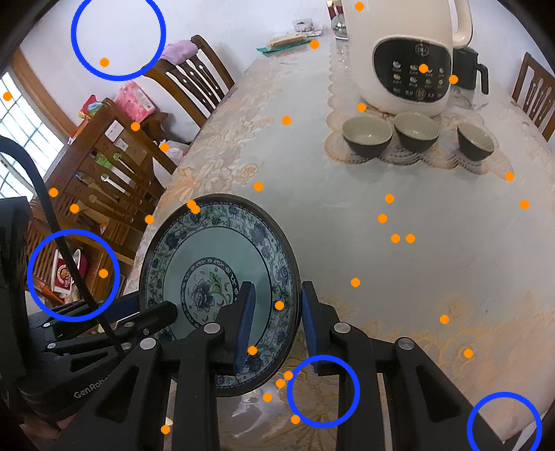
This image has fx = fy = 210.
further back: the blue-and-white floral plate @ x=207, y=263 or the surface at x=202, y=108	the surface at x=202, y=108
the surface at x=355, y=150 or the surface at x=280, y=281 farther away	the surface at x=355, y=150
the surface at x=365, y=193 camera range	20.8 centimeters
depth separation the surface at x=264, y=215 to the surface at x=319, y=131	13.7 centimeters
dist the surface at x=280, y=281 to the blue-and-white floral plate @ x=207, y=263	6.1 centimeters
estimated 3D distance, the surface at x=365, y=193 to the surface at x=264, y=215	12.6 centimeters
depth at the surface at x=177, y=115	133.8 centimeters
